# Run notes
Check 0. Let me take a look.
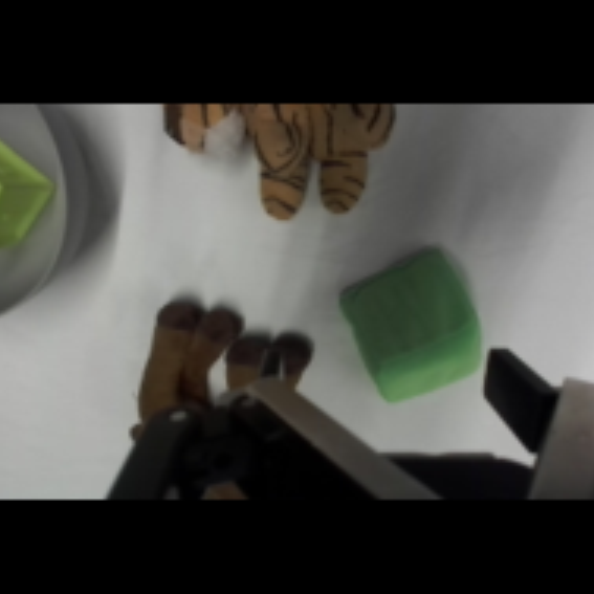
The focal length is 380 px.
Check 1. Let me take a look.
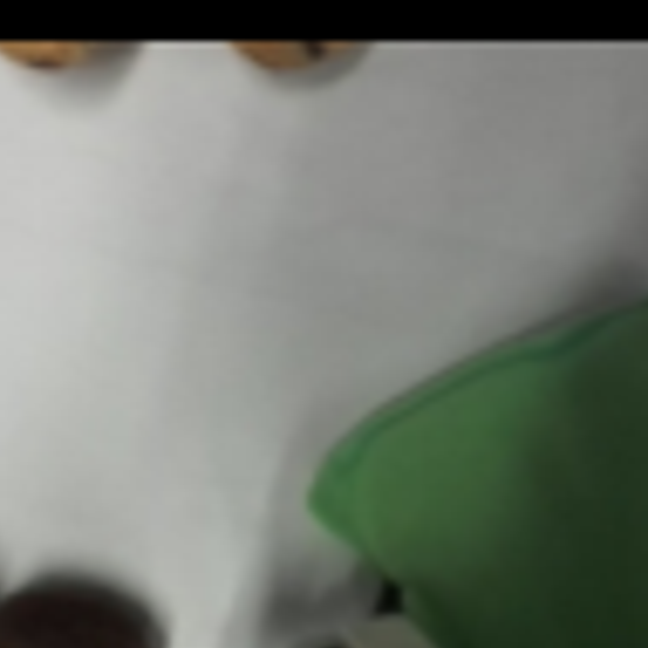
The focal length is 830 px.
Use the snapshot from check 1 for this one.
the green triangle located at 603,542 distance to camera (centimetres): 12
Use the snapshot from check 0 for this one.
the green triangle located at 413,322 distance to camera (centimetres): 24
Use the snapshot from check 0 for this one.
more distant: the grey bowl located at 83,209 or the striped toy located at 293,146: grey bowl
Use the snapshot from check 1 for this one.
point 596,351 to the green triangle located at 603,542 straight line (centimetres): 3
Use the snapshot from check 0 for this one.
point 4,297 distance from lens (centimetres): 27
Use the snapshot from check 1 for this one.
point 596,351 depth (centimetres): 13
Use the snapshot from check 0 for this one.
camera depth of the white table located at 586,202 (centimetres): 26
